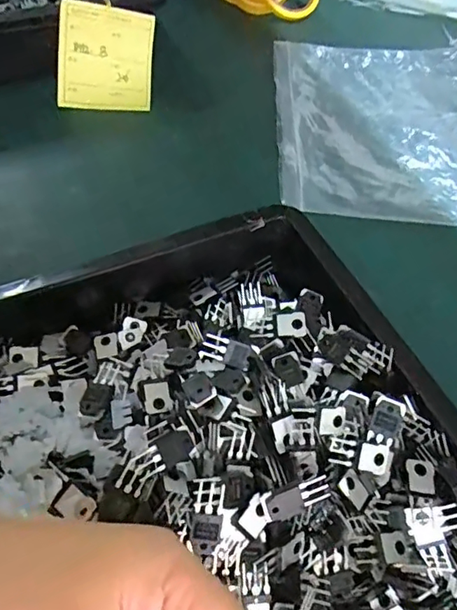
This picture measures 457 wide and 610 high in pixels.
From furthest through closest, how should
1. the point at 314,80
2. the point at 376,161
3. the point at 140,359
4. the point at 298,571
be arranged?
the point at 314,80
the point at 376,161
the point at 140,359
the point at 298,571

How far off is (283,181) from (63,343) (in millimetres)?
261

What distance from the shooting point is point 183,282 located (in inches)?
14.73

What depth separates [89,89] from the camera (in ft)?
1.86

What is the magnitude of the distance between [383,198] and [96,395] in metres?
0.34

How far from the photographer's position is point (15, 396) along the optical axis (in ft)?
1.03

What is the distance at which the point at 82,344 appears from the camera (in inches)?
13.66

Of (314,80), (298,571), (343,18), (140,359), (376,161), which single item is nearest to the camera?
(298,571)

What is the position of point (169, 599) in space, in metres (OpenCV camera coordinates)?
(-0.021, 0.102, 0.180)

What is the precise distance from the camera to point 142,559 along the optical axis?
188mm

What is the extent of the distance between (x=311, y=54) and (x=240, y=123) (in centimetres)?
17.8

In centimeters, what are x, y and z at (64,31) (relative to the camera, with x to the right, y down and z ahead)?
(-16.9, -28.2, 54.0)

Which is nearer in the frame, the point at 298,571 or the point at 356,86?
the point at 298,571

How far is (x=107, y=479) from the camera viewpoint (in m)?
0.26

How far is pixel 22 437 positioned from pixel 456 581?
0.26 metres

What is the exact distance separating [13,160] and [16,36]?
0.14 metres

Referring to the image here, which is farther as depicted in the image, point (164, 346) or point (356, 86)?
point (356, 86)

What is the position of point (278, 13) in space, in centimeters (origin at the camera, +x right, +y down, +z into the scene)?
(7.2, -41.4, 73.2)

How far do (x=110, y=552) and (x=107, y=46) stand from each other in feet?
1.74

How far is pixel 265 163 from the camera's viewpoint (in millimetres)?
517

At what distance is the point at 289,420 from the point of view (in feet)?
0.90

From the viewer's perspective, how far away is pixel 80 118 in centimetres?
56.2

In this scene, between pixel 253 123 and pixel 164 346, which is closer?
pixel 164 346
